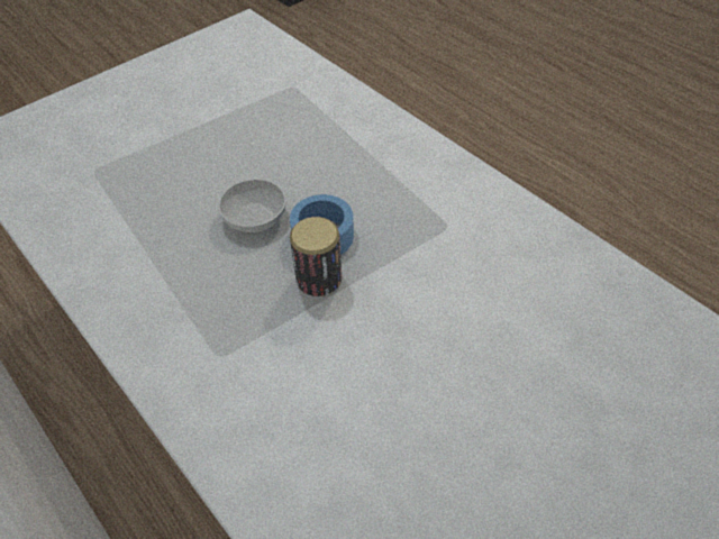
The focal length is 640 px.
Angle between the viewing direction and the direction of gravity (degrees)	39
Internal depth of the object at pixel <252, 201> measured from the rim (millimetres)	35
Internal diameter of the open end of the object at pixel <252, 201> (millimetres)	109
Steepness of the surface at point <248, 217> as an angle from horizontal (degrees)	0
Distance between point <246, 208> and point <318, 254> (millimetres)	259
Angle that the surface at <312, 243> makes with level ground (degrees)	0
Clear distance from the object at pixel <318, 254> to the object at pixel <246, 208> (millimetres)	87
